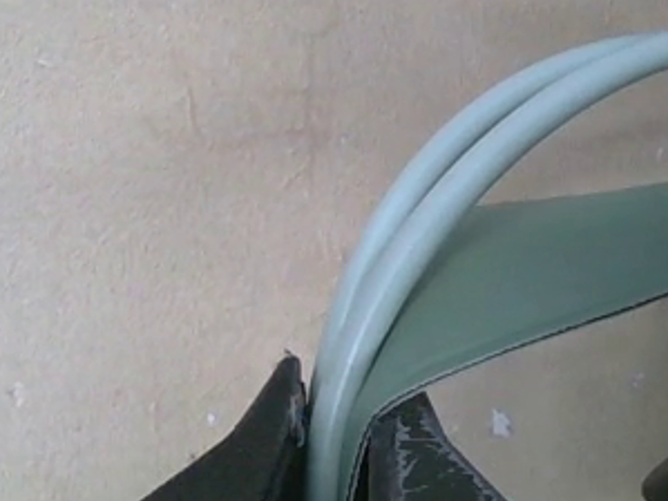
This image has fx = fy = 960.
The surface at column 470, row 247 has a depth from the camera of 5.4 in.
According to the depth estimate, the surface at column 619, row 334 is 9.3 in from the camera.
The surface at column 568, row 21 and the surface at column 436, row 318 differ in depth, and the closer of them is the surface at column 436, row 318.
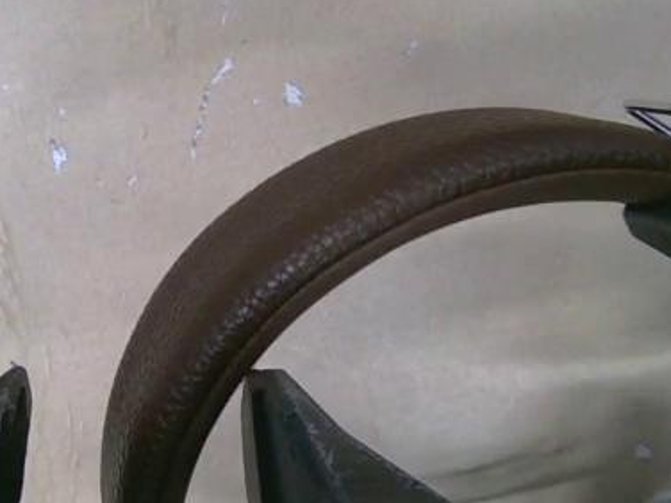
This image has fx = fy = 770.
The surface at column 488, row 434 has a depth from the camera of 10.2 in.
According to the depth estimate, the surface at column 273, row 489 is 4.8 in from the camera.
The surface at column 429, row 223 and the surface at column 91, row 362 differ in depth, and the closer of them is the surface at column 429, row 223.
